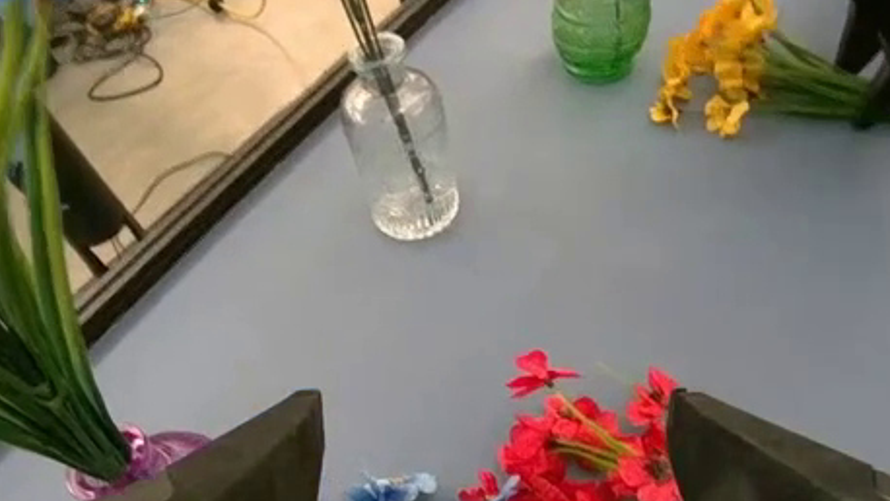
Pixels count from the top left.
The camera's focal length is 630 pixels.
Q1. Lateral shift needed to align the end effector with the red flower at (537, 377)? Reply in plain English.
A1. 36 mm to the right or so.

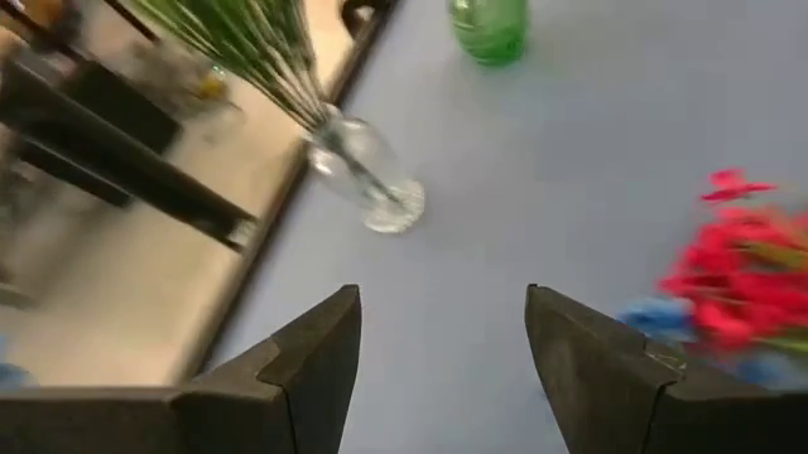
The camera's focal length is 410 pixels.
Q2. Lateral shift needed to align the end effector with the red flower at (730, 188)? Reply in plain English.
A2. 180 mm to the right or so.

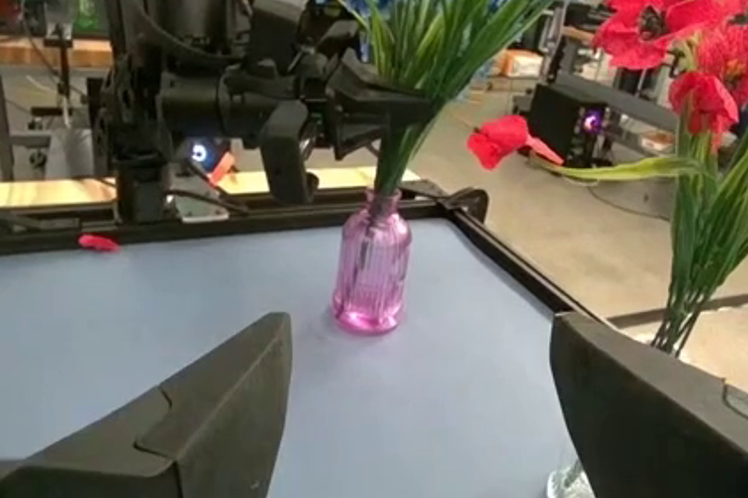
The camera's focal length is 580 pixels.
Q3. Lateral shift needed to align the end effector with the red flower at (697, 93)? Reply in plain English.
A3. 97 mm to the right or so.

